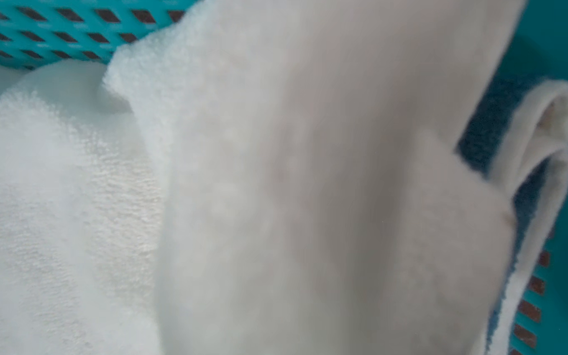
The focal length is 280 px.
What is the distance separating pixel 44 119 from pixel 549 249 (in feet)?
0.639

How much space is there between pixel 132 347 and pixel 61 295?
1.63 inches

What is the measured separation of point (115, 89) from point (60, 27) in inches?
1.06

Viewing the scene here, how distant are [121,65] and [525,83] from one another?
5.22 inches

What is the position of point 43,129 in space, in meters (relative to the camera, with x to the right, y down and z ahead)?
(-0.094, -0.018, 0.118)

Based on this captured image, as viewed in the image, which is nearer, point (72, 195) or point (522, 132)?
point (522, 132)

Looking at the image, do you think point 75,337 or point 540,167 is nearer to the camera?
point 540,167

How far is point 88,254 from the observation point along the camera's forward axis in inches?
5.17

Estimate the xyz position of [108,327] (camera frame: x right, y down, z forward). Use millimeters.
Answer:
(-84, 67, 141)

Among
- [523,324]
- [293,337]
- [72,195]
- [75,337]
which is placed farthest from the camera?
[75,337]

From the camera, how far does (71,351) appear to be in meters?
0.149

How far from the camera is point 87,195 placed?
12.3 cm

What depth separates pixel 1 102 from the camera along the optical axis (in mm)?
121

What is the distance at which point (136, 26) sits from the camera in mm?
105

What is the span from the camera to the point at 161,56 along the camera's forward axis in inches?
3.68

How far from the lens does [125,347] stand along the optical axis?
0.141 m

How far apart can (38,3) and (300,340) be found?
130mm

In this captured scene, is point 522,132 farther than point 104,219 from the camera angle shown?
No

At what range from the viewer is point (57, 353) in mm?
151

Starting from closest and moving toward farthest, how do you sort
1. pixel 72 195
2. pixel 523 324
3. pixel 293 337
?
pixel 293 337
pixel 523 324
pixel 72 195

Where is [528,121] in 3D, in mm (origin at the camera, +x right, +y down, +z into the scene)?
(69, -15, 75)

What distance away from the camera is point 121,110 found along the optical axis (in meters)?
0.119

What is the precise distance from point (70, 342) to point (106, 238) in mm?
66
